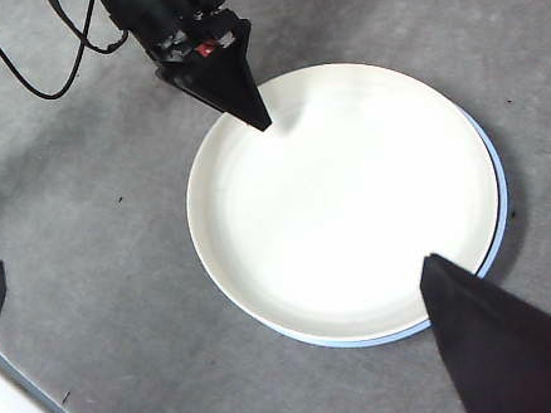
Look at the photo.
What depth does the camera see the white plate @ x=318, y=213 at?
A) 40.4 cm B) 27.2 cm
A) 40.4 cm
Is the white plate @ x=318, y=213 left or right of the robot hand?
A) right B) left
A) right
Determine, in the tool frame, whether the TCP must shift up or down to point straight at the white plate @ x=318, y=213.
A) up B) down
B) down
